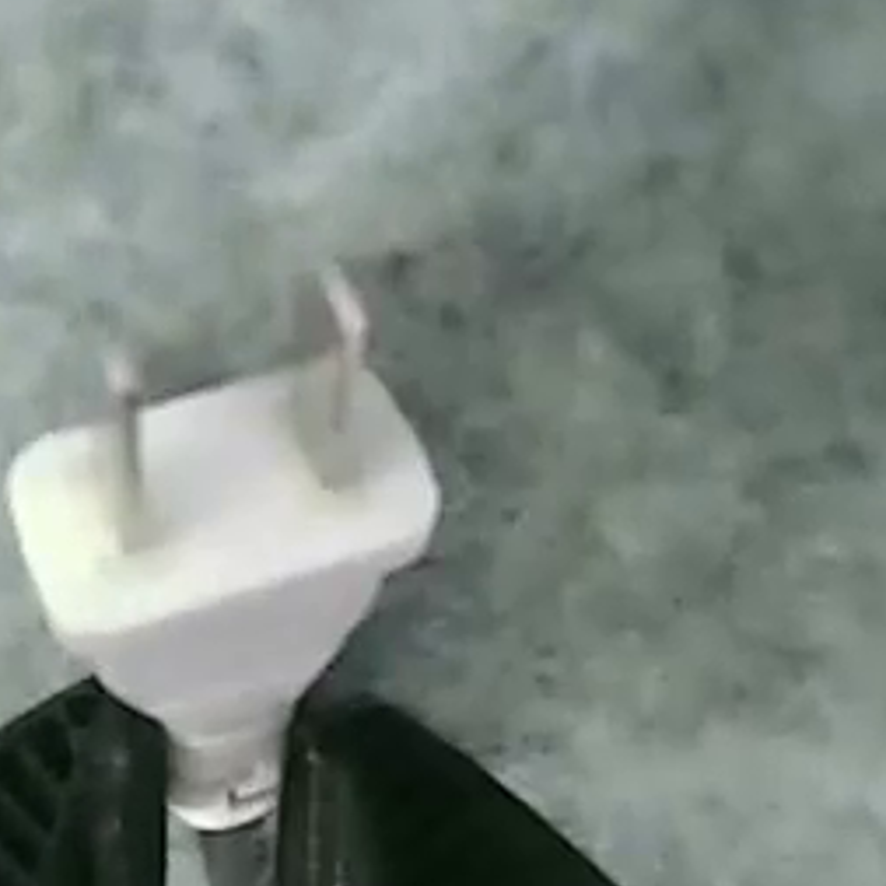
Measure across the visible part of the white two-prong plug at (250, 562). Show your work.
Physical span ≈ 2.4 cm
Endpoints: (65, 645), (436, 479)
Span in the image = √((436 - 65)² + (645 - 479)²) = 406 px
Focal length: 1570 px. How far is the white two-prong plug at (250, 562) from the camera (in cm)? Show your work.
Distance = focal length · physical span / span in the image = 1570 · 2.4 / 406 = 9.3 cm
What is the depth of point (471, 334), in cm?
9.4
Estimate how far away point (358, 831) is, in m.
0.11
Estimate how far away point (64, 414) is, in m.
0.10
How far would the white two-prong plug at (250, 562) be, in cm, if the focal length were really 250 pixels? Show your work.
Distance = focal length · physical span / span in the image = 250 · 2.4 / 406 = 1.5 cm
